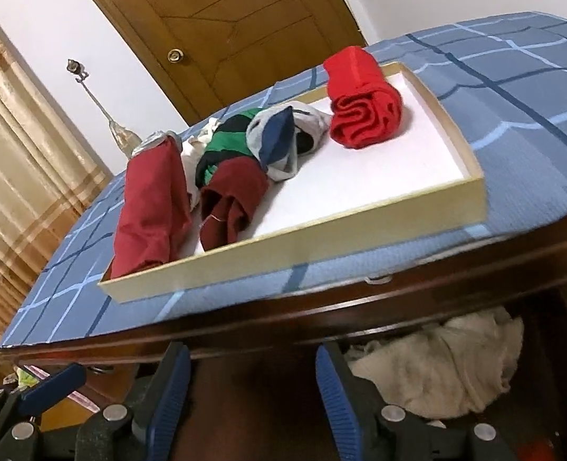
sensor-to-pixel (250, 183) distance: 22.6 cm.
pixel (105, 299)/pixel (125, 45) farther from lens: Pixel (125, 45).
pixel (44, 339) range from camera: 26.4 cm.
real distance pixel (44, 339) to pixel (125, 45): 114.6 cm.
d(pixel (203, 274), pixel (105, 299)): 13.2 cm.
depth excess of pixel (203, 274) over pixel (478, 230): 5.9 cm.
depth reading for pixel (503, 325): 17.1 cm.
